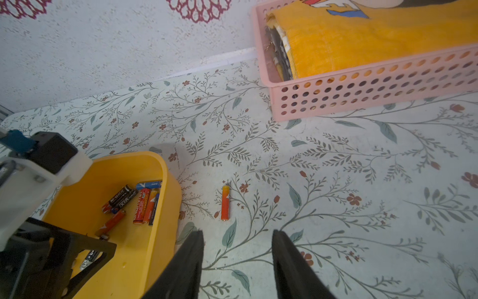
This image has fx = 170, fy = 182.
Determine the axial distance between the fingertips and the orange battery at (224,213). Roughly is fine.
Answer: 100mm
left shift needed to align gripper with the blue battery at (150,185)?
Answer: Yes
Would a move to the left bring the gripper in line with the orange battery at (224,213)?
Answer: Yes
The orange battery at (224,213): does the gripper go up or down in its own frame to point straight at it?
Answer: Down
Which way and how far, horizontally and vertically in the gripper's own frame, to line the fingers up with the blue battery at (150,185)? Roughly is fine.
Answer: 141mm left, 84mm down
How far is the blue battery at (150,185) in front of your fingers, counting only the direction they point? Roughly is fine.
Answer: 151mm
